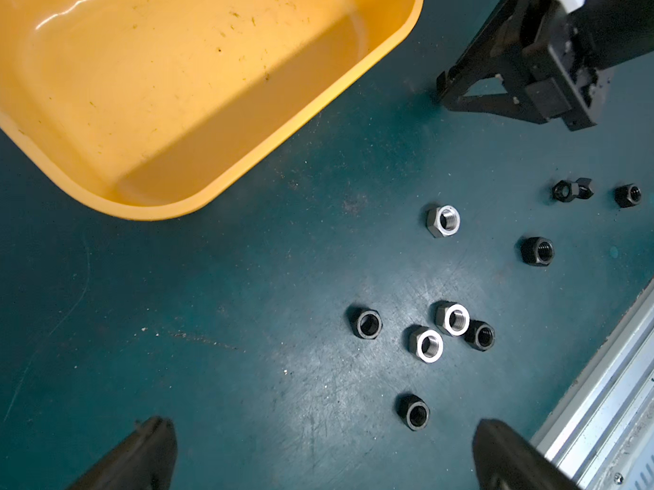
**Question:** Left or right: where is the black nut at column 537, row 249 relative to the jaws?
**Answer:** Right, judging by the image.

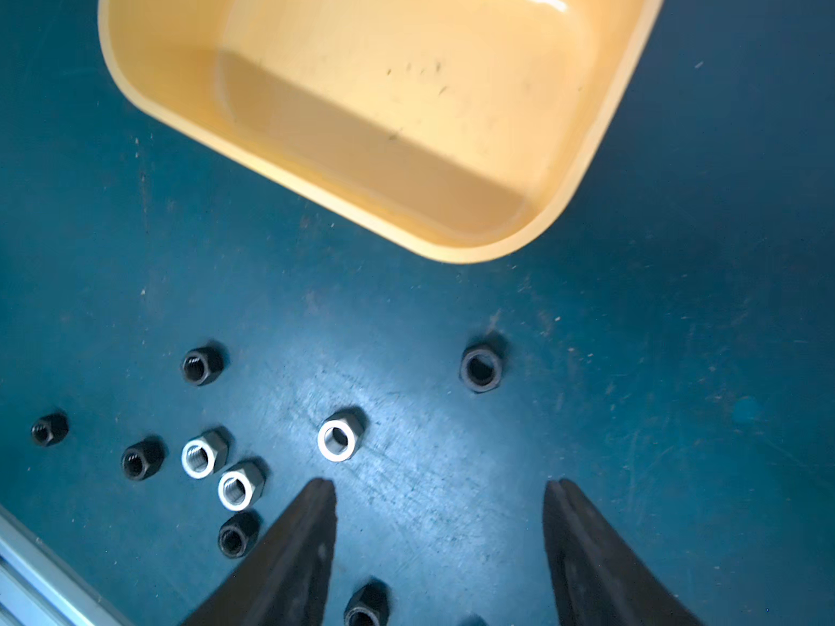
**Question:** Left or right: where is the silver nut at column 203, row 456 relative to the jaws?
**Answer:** Left, judging by the image.

